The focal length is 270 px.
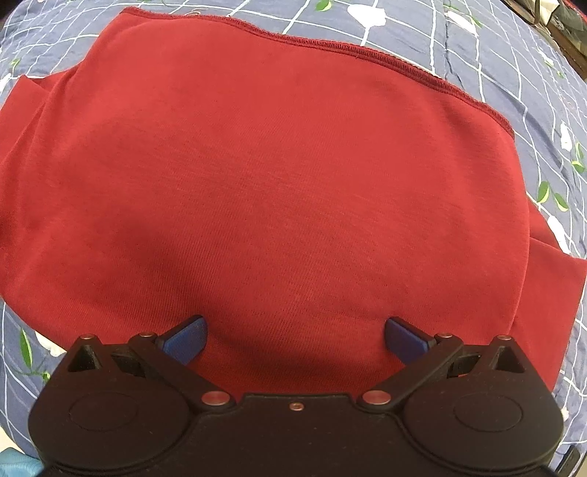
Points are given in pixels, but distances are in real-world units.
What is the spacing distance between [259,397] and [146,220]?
0.118 meters

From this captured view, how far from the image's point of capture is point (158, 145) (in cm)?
14.2

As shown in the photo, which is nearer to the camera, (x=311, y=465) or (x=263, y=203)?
(x=311, y=465)

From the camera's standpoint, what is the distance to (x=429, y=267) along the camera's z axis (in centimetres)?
13.9

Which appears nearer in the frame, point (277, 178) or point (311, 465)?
point (311, 465)

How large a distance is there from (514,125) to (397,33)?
0.150 metres

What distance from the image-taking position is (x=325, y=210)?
14.4 centimetres

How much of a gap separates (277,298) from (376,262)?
54 mm

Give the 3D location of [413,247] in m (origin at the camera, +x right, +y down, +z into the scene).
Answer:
(0.063, -0.003, 0.141)

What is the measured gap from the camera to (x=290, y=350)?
0.129m

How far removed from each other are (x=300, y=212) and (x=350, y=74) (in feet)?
0.374

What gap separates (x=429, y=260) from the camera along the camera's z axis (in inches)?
5.50

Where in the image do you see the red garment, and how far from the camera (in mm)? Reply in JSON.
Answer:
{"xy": [279, 176], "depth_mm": 146}

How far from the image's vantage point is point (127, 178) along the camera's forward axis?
0.137m

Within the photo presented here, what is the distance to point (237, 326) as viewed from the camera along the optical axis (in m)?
0.129

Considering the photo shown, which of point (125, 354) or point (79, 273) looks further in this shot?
point (79, 273)

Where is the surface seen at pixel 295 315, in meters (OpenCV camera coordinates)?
(-0.001, 0.030, 0.130)

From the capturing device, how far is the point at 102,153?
0.451 ft
